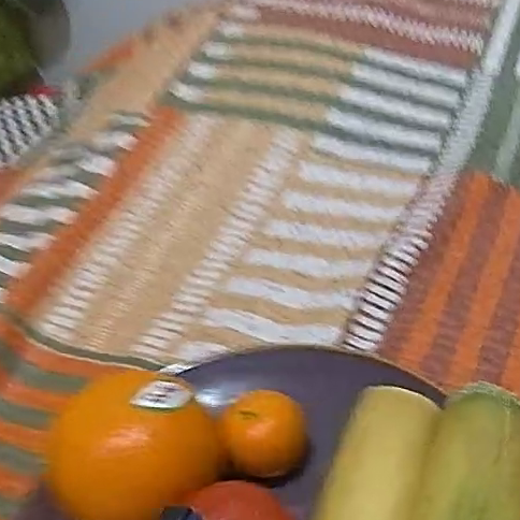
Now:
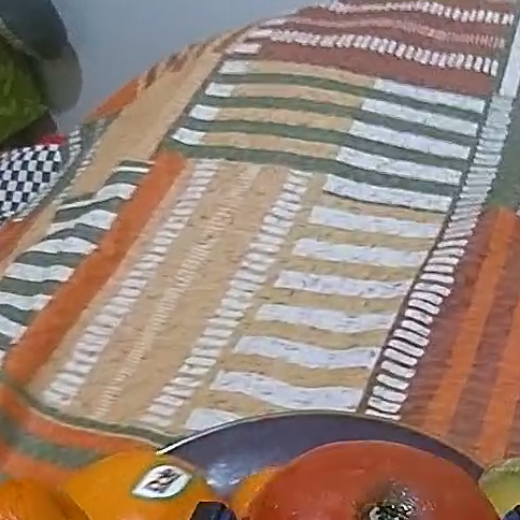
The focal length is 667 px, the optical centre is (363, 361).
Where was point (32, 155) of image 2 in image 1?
[22, 106]
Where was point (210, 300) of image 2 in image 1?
[201, 244]
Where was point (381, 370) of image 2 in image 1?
[359, 311]
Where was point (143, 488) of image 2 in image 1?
[142, 398]
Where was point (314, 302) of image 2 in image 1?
[299, 249]
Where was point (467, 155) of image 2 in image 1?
[448, 124]
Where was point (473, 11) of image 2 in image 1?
out of view
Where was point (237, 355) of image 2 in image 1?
[226, 294]
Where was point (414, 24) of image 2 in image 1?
out of view
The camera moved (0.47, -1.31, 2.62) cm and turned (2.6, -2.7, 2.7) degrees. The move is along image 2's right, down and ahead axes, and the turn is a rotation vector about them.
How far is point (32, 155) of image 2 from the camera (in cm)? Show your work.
Match in image 1: (22, 106)
Lens distortion: too large to triangulate
Depth ≈ 79.2 cm
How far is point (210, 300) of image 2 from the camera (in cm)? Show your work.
Match in image 1: (201, 244)
Lens distortion: too large to triangulate
Depth ≈ 34.7 cm
